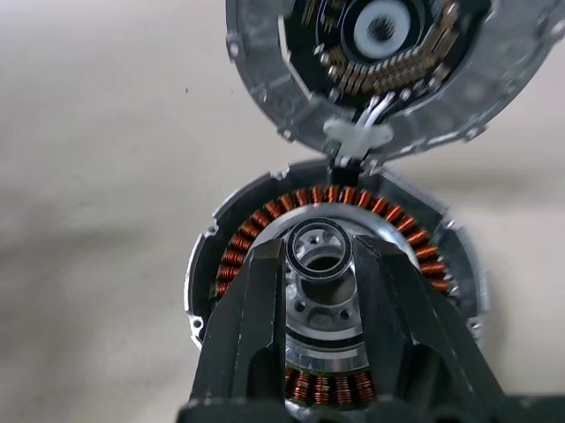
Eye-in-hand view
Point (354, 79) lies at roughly 0.109 m from the camera.
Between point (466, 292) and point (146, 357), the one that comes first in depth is point (466, 292).
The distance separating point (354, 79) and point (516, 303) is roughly 0.098 m.
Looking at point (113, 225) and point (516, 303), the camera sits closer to point (516, 303).
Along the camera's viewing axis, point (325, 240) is 0.109 m out.
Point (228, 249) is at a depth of 0.125 m.
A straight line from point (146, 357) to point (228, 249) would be 0.051 m long.
